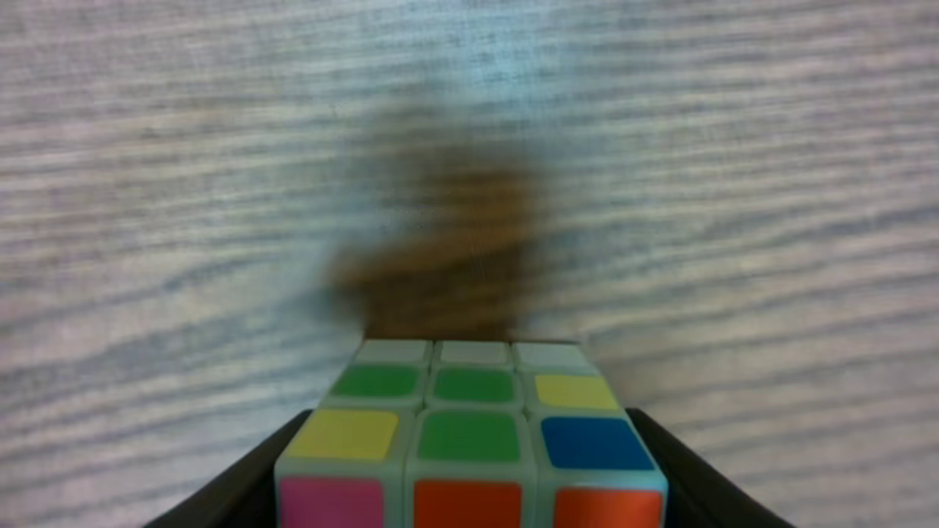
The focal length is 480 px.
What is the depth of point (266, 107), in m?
0.110
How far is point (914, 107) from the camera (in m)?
0.111
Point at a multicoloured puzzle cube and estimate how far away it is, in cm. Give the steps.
Pixel: (464, 433)
Opposite edges: (297, 434), (637, 434)
Span in pixels = 637 − 297 = 340 px
Real span ≈ 5.3 cm
Depth = focal length × real span ÷ span in pixels = 480 × 5.3 ÷ 340 = 7.5 cm
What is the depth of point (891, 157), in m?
0.113
